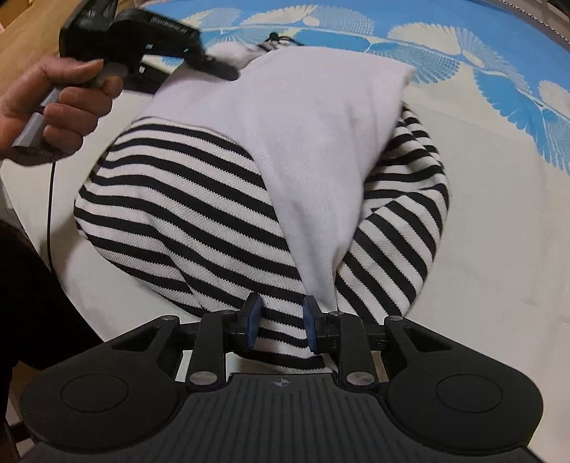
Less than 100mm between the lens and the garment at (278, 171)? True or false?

false

